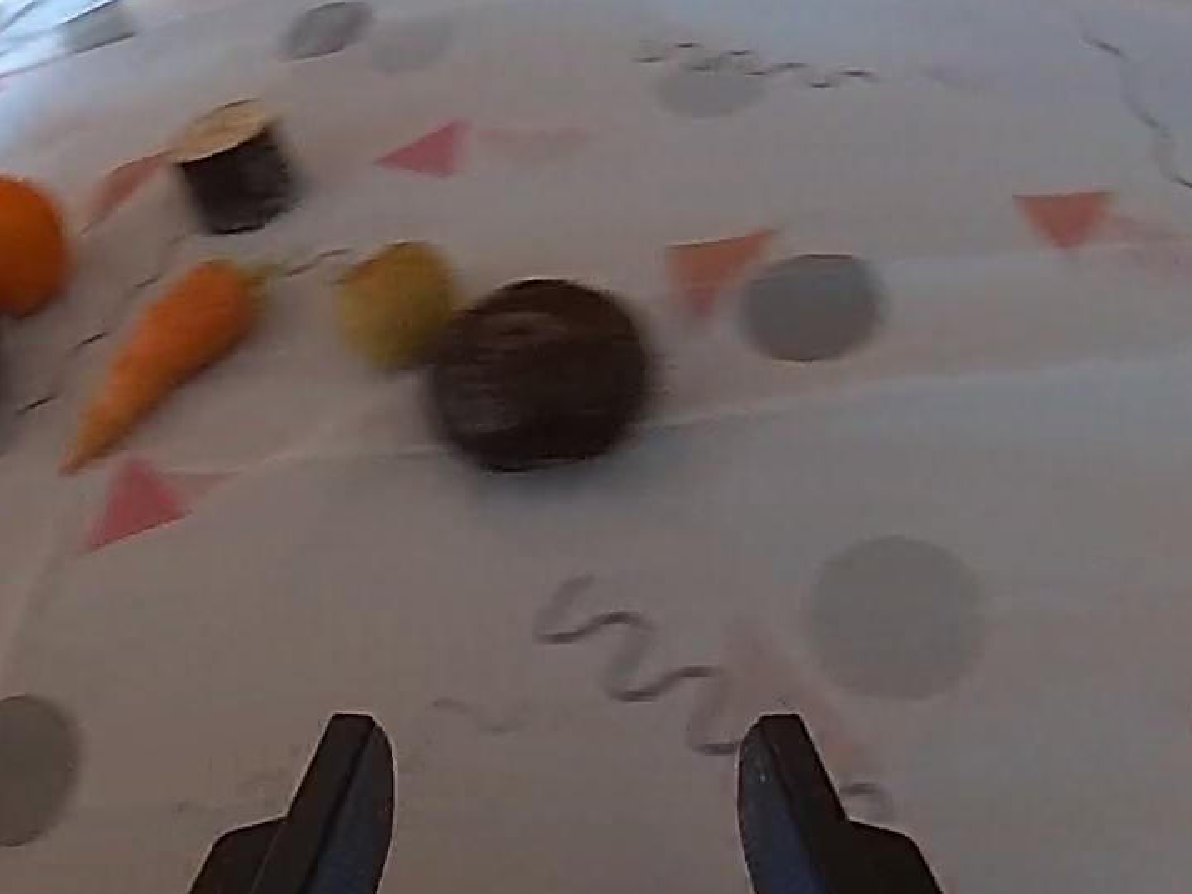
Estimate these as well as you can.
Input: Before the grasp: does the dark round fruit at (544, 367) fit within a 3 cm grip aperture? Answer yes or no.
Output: no
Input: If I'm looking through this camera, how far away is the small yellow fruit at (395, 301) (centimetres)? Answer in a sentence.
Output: The photo places the small yellow fruit at (395, 301) at a depth of 21.1 cm.
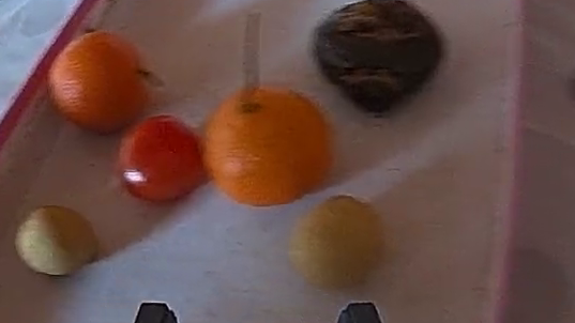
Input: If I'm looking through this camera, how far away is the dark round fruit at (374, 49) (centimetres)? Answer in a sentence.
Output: The photo places the dark round fruit at (374, 49) at a depth of 22.5 cm.
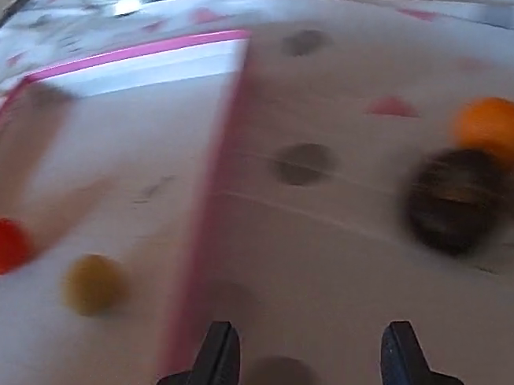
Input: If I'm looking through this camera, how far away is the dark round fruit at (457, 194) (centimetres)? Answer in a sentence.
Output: The photo places the dark round fruit at (457, 194) at a depth of 19.6 cm.
